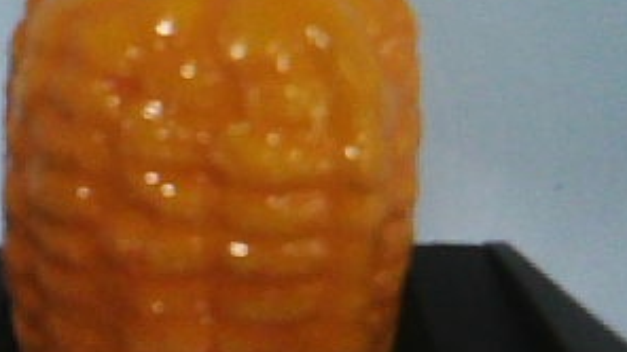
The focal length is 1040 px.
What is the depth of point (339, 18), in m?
0.094
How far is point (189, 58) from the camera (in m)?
0.090
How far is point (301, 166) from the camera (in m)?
0.091
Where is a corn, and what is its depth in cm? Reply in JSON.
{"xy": [212, 174], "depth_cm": 9.1}
